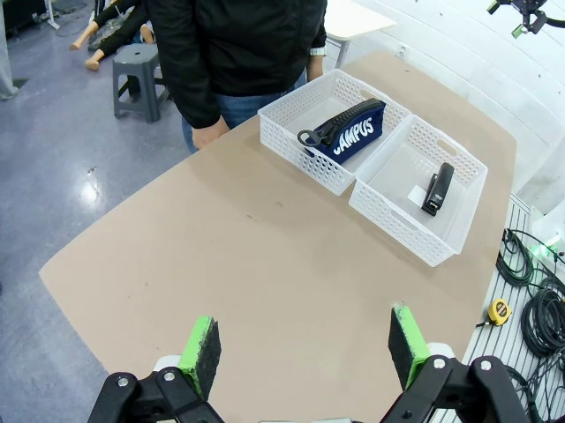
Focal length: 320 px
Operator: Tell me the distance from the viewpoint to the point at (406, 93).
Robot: I'd say 84.0 cm.
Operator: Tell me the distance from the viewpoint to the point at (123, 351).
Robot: I'd say 36.1 cm.
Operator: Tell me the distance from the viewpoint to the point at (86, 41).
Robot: I'd say 225.9 cm.
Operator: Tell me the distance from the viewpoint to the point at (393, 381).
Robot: I'd say 39.6 cm.
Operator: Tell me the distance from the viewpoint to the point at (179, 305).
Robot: I'd say 41.2 cm.
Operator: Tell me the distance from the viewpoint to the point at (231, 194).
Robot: I'd say 53.1 cm.
